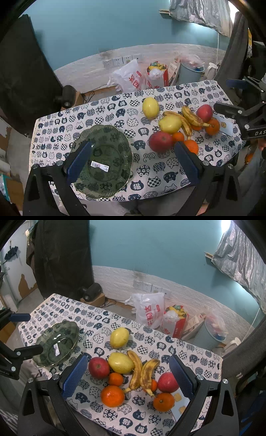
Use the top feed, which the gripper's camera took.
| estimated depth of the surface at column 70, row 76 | 31.7in. |
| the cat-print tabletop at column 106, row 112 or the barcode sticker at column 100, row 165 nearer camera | The barcode sticker. |
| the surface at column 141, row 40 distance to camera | 26.5in. |
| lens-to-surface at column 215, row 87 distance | 16.6in. |
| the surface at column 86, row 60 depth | 28.6in. |
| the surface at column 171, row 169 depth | 10.5in. |
